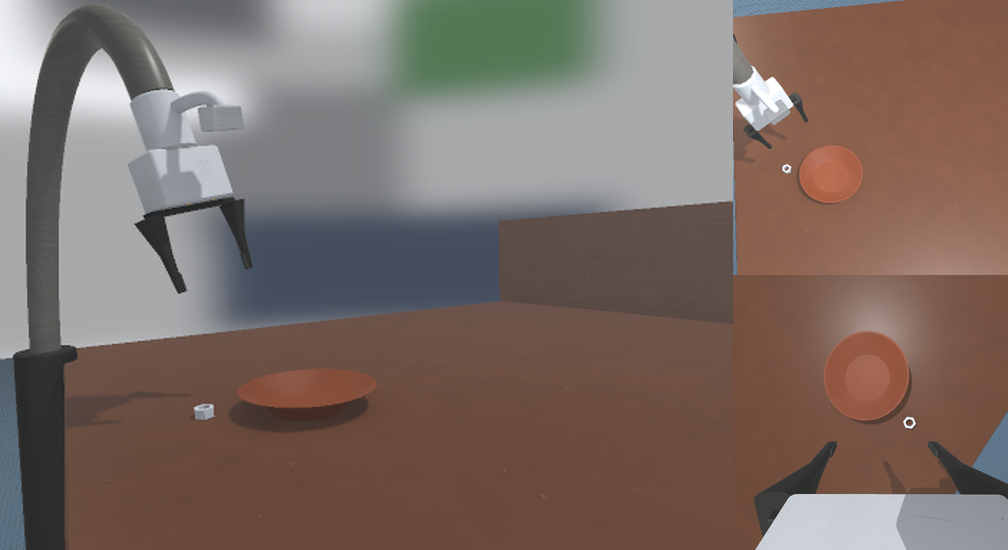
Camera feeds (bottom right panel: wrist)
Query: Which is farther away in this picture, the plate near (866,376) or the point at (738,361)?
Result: point at (738,361)
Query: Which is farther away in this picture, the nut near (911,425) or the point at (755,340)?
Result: point at (755,340)
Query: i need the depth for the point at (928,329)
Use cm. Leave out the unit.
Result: 27.0
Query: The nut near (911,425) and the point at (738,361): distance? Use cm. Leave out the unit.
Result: 40.9
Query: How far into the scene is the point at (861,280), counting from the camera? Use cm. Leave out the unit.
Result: 28.8
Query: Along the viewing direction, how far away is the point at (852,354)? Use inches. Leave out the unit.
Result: 11.6
